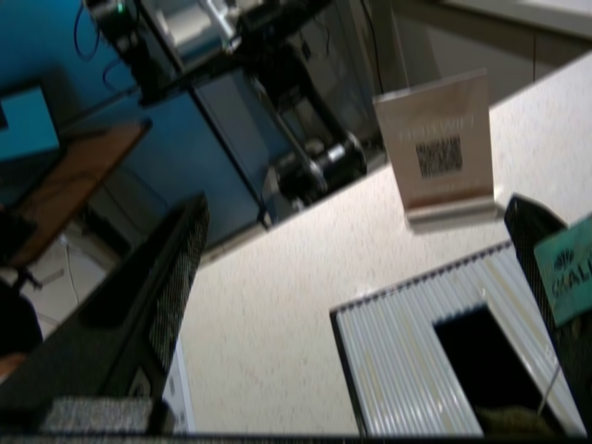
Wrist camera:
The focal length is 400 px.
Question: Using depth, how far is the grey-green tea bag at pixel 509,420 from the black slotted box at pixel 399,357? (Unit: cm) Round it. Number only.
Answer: 6

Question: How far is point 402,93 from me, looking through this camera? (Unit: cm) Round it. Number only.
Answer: 36

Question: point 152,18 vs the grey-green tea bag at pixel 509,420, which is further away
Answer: point 152,18

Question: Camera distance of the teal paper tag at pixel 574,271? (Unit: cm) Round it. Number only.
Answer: 9

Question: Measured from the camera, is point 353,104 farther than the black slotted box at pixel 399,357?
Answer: Yes.

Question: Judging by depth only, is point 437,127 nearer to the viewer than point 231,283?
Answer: Yes.

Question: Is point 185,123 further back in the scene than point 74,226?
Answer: Yes.

